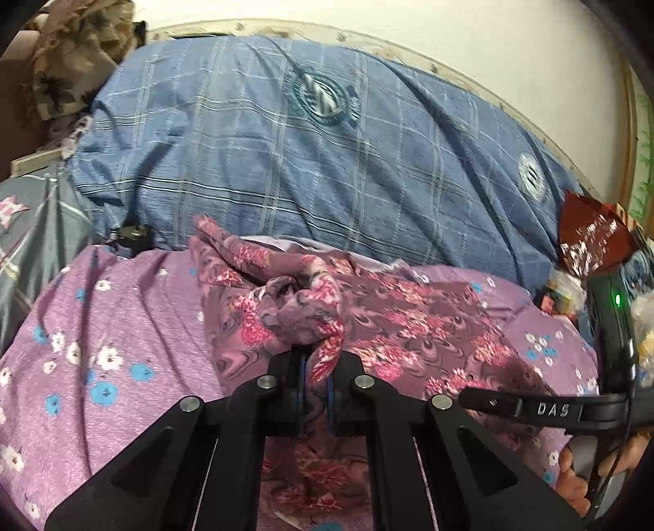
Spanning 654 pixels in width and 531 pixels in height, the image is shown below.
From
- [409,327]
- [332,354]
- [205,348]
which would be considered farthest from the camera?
[409,327]

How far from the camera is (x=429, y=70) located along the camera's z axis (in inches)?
20.83

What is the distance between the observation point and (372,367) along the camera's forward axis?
19.8 centimetres

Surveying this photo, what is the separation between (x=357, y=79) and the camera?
0.35 meters

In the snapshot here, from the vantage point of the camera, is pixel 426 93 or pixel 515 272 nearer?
pixel 426 93

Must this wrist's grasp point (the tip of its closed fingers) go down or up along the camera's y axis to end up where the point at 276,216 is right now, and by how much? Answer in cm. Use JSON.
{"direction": "up", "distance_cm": 11.2}

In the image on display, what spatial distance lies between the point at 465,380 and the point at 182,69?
641 mm

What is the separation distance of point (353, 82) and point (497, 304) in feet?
1.49

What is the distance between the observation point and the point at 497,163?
36.9 cm

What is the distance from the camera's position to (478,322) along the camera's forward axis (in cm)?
27.7

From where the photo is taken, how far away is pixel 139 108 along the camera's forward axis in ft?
1.04

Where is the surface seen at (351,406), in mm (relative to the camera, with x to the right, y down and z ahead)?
(12, 45, 73)

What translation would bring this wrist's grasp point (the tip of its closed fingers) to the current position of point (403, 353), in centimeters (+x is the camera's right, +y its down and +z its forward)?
(8.4, 4.6, 8.9)

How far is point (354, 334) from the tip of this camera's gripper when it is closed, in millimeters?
121

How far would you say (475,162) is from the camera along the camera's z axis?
377mm

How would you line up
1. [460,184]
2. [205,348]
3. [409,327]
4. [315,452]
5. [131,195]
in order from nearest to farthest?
[315,452], [205,348], [409,327], [131,195], [460,184]

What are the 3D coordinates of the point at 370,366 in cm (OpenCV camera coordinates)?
(4.7, 8.4, 19.9)

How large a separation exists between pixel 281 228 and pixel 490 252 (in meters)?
0.41

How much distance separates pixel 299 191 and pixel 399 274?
0.20 m

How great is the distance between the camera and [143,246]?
1.126 feet

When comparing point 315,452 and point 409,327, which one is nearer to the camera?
point 315,452

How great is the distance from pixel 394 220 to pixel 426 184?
9.1 centimetres

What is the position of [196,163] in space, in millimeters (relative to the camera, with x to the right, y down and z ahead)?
(-188, -166, 347)

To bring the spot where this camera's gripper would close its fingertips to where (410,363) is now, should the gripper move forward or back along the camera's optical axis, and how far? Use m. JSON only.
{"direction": "forward", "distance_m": 0.079}

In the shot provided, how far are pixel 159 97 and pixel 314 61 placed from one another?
293 mm

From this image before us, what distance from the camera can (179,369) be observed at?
0.572 feet

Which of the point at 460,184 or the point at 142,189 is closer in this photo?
the point at 142,189
